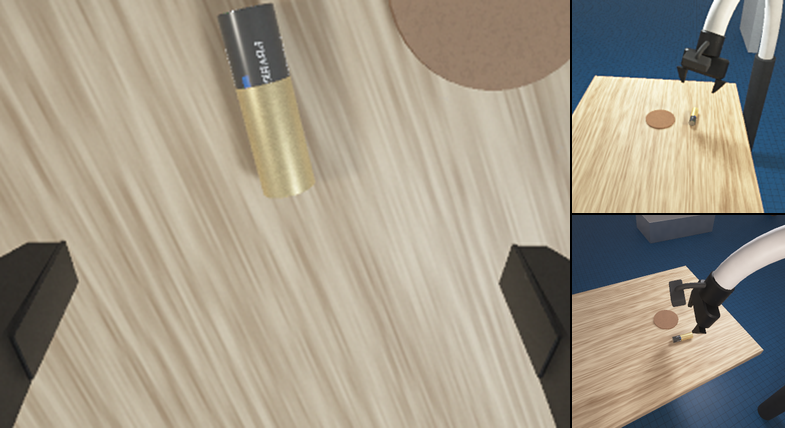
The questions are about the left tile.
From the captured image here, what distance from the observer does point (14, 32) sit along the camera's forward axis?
18.6 centimetres

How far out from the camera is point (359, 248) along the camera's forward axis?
225mm

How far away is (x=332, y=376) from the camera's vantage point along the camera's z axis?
246 mm

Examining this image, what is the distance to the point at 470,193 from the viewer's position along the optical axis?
0.22 meters

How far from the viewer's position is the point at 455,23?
0.618ft

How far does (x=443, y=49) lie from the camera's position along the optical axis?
0.19m

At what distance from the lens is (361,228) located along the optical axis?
0.22 metres

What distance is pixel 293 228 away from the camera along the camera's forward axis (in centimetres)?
21.9
